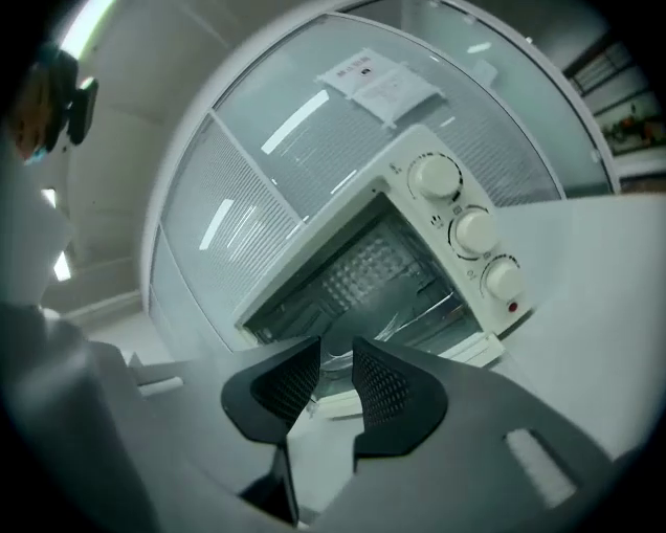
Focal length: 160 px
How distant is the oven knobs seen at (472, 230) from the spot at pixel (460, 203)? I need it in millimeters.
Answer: Somewhere around 27 millimeters.
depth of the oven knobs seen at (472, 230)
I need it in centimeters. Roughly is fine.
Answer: Maybe 11 centimeters.
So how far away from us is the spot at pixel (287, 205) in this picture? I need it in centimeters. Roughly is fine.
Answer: Roughly 64 centimeters from the viewpoint.
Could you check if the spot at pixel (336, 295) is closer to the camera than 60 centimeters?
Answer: yes
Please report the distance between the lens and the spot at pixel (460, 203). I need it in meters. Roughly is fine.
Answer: About 0.11 meters.
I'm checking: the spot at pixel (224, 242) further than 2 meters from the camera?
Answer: no
